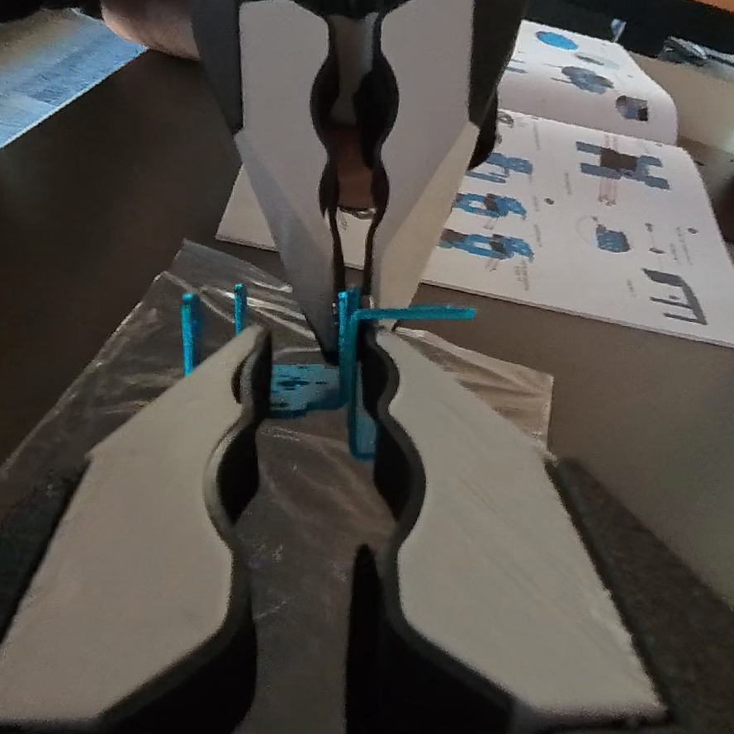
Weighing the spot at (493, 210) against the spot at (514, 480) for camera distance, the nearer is the spot at (514, 480).
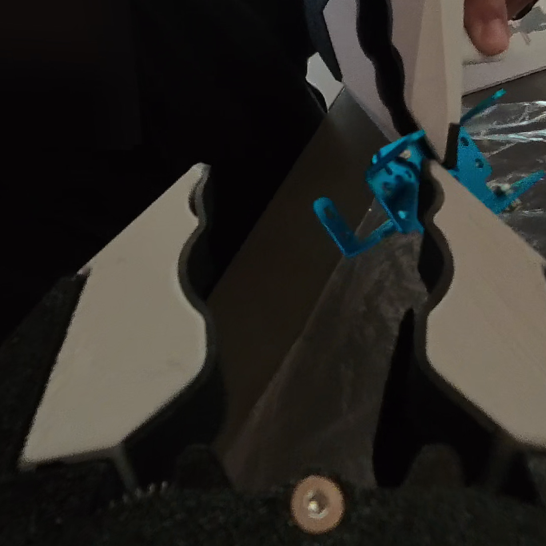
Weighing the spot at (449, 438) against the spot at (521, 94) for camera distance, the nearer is the spot at (449, 438).
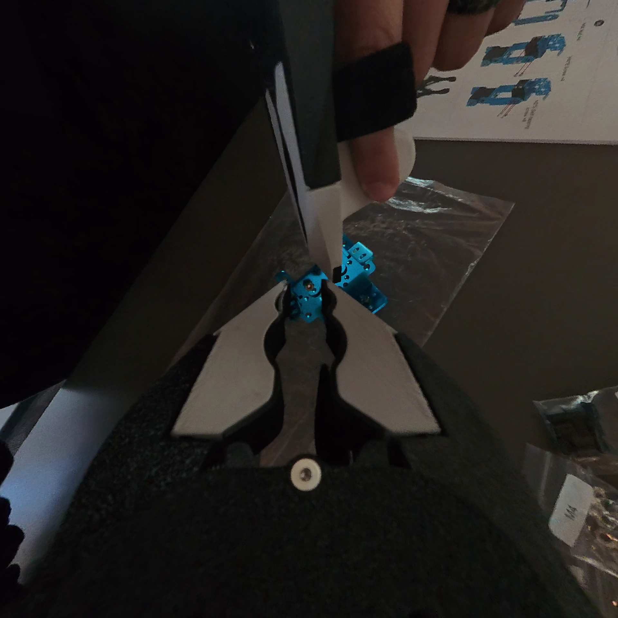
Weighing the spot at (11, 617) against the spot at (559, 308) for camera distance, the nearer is the spot at (11, 617).
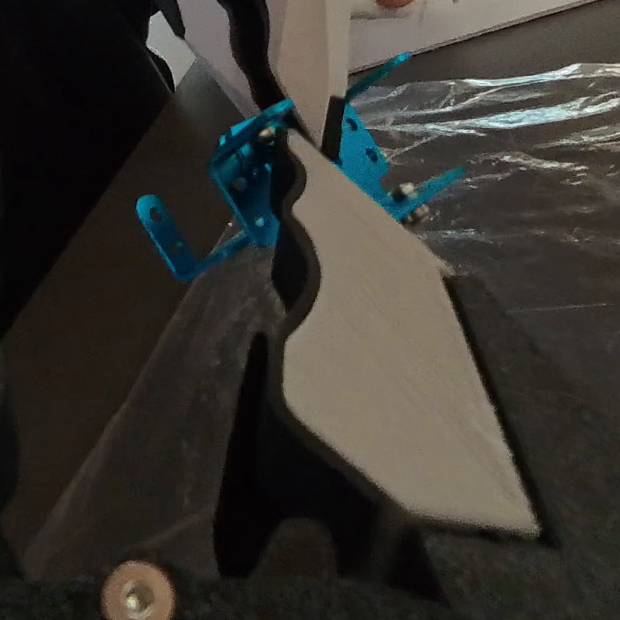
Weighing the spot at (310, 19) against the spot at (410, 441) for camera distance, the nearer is the spot at (410, 441).
